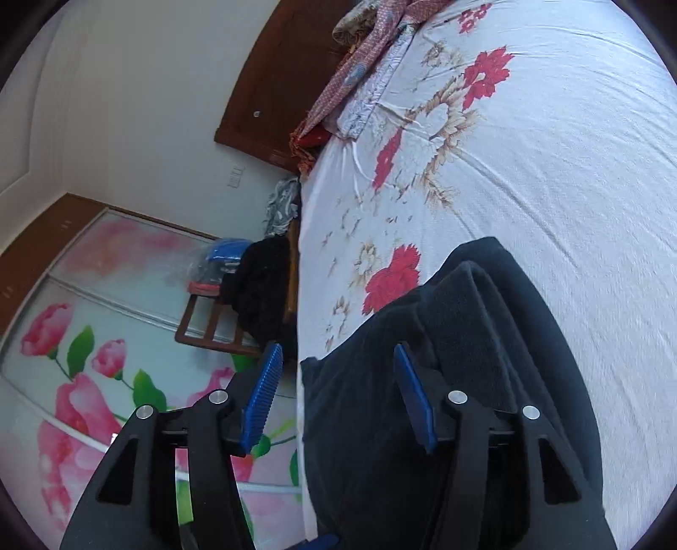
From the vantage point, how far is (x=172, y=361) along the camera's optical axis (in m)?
1.144

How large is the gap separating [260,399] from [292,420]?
140.4 cm

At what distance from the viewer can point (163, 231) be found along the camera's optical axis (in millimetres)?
1720

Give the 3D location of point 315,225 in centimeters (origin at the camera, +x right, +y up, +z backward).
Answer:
(-6.6, 16.7, -75.1)

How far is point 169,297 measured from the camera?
136.7 centimetres

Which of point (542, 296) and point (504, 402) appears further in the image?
point (542, 296)

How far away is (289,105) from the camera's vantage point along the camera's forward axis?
4.342 ft

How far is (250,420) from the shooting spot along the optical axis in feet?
0.219

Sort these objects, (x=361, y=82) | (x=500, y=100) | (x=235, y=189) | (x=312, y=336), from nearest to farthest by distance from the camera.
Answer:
(x=500, y=100), (x=312, y=336), (x=361, y=82), (x=235, y=189)

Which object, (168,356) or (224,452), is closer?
(224,452)

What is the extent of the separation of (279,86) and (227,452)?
1.754 m

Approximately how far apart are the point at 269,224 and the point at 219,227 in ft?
1.762

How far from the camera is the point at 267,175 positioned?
168.6 cm

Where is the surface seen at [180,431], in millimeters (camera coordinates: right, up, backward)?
(-47, -44, -58)

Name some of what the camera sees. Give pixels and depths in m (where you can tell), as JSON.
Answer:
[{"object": "wooden headboard", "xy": [275, 84], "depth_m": 1.233}, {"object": "flowered wardrobe", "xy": [85, 339]}]

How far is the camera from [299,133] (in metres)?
1.076

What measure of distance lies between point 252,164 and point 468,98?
1697 mm

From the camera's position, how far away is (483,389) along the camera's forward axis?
96 mm
